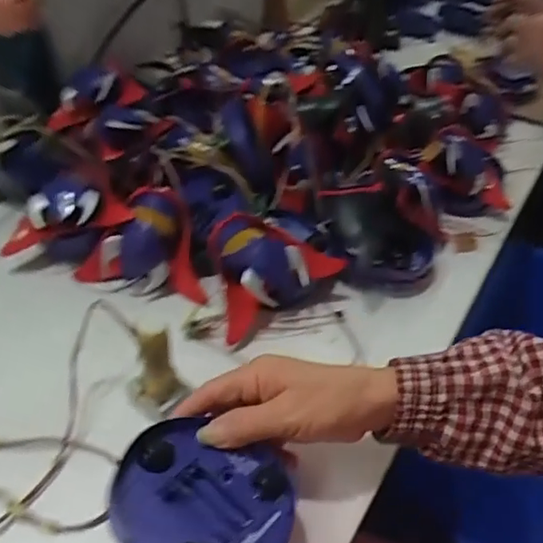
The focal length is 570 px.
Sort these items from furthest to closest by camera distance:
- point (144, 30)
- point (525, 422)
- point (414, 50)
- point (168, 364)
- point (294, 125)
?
point (414, 50)
point (144, 30)
point (294, 125)
point (168, 364)
point (525, 422)

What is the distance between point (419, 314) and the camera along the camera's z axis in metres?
0.587

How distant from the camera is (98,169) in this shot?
555 mm

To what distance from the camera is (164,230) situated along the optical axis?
0.531m

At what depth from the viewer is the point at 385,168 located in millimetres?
600

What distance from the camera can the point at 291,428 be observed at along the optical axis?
347 millimetres

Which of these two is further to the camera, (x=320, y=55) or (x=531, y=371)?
(x=320, y=55)

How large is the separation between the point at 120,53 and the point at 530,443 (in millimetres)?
719

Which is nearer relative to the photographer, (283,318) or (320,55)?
(283,318)

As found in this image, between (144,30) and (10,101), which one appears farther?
(144,30)

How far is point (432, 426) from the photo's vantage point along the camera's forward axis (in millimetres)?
357

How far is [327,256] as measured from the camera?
53.0 cm

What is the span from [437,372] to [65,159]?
0.397 metres

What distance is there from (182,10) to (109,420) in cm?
59.7

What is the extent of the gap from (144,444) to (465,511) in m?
0.518

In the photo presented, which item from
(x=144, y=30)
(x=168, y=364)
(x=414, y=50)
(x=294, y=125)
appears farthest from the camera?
(x=414, y=50)

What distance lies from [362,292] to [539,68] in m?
0.575

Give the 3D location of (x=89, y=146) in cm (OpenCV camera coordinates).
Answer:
(-17.8, -12.0, 57.5)

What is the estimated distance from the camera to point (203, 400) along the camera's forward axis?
369mm

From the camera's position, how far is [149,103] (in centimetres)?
63.6

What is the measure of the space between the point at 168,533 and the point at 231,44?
0.678 metres

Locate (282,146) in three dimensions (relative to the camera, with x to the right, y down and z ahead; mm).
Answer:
(11, -123, 591)

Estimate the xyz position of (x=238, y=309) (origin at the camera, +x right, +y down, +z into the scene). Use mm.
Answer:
(-29, 35, 496)
